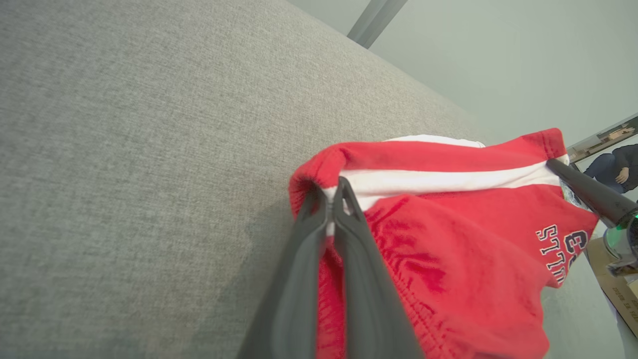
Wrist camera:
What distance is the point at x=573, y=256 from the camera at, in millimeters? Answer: roughly 207 millimeters
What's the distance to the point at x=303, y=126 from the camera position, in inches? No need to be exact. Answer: roughly 7 inches
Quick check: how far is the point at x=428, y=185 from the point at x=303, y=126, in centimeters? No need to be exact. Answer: roughly 10 centimeters
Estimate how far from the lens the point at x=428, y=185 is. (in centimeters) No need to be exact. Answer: roughly 17 centimeters
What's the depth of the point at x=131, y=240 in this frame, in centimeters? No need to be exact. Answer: roughly 10 centimeters
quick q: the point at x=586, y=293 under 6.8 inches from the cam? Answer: no
